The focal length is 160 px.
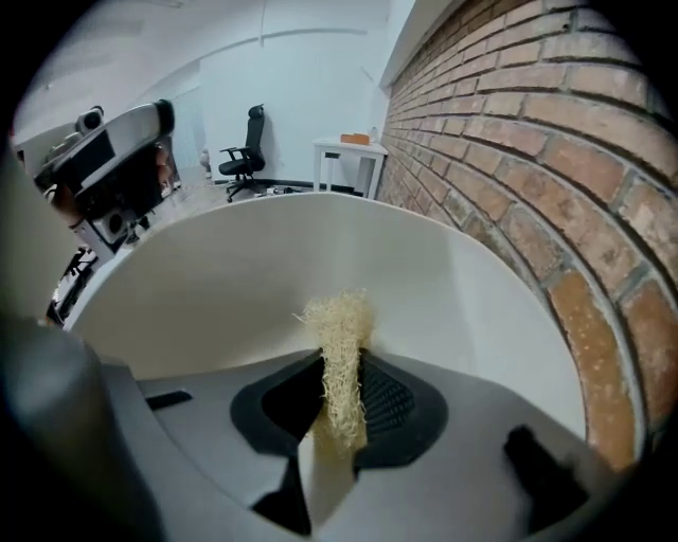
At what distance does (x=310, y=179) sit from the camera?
2.051 m

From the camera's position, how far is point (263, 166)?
72.06 inches

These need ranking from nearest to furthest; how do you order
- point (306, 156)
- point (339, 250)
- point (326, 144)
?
point (339, 250), point (326, 144), point (306, 156)

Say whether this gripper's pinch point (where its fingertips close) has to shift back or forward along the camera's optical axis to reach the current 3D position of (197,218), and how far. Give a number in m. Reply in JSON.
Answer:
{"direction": "back", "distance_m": 0.028}

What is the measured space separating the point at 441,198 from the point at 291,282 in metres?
0.432

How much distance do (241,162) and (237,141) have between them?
0.543 meters

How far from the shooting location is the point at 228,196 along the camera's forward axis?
1812mm

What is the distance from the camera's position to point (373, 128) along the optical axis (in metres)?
1.432

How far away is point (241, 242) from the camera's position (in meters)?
0.099

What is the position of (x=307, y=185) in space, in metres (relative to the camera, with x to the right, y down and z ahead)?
(-0.479, -1.216, 2.107)

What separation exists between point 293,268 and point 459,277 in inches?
5.19

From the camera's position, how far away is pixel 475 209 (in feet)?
0.790

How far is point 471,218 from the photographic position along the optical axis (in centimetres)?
24.9

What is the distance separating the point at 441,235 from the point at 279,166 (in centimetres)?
251.3

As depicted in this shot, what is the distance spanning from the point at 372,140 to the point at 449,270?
208.0 cm

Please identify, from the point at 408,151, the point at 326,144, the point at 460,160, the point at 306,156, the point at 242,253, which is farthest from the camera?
the point at 306,156

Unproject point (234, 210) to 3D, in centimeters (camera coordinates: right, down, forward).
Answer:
(-6.9, -3.9, 8.9)

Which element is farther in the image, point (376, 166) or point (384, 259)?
point (376, 166)

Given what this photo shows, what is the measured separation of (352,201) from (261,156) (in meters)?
2.336

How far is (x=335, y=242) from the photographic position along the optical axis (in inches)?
4.93

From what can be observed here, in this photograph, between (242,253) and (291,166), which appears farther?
(291,166)

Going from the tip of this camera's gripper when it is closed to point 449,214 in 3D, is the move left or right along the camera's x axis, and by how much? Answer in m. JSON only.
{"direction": "right", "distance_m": 0.262}

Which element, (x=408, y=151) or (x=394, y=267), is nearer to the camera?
(x=394, y=267)

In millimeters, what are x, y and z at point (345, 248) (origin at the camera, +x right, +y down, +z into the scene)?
(4, -18, 128)

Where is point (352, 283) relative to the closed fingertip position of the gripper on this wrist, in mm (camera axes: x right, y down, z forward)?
(17, -42, 33)

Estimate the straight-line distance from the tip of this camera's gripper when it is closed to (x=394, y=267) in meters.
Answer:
0.079

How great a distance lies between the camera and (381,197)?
3.765ft
